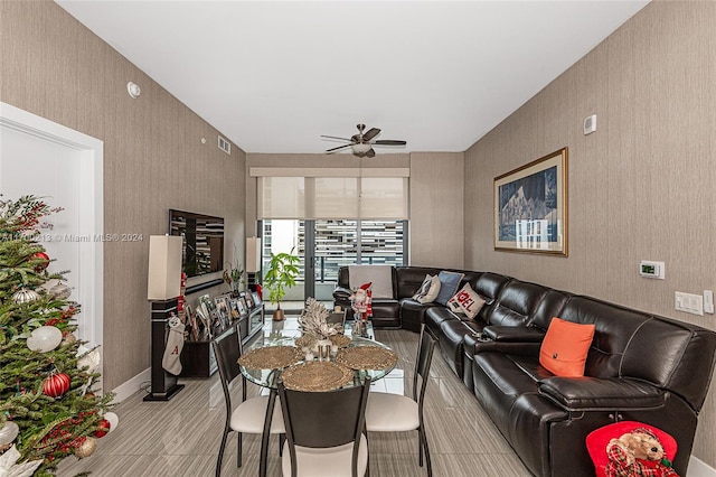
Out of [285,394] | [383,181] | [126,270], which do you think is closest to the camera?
[285,394]

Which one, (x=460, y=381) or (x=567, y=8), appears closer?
(x=567, y=8)

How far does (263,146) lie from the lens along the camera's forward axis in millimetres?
6277

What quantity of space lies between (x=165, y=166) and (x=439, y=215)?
14.7 ft

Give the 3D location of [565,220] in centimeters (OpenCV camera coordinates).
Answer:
(196, -17, 350)

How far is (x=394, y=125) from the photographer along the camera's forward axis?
201 inches

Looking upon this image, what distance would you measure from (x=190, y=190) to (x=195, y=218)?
1.16ft

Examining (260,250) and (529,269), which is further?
(260,250)

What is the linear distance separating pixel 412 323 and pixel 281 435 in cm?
344

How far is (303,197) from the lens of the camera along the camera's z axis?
6789mm

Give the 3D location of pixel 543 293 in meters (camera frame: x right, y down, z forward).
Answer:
(1.77, 0.53, 3.54)

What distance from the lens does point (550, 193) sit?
12.3 feet

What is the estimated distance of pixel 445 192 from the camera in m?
6.68

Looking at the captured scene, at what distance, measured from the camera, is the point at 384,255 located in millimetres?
7000

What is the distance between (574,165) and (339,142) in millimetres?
3647

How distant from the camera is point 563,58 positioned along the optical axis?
3.21m

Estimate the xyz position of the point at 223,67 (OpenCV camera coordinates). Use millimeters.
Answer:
(-1227, -1552, 3367)

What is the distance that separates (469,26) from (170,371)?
3804 millimetres

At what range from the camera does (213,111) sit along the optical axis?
15.0 ft

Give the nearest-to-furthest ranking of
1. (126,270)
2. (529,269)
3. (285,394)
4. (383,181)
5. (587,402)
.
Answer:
(285,394) → (587,402) → (126,270) → (529,269) → (383,181)

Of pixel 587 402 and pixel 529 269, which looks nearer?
pixel 587 402

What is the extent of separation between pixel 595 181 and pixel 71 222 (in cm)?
417

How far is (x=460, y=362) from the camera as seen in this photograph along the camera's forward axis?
360cm
